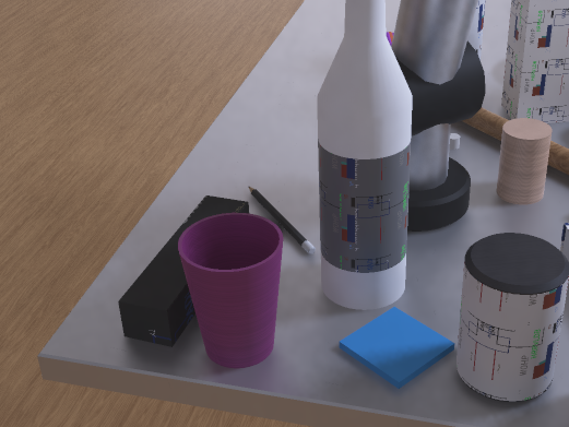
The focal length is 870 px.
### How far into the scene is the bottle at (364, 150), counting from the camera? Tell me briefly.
Estimated at 0.681 m.

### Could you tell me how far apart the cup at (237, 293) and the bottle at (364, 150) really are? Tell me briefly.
About 0.148 m apart.

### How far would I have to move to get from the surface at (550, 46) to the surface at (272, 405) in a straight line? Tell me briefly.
Close to 0.556 m.

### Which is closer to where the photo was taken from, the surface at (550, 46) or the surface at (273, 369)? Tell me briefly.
Going with the surface at (273, 369).

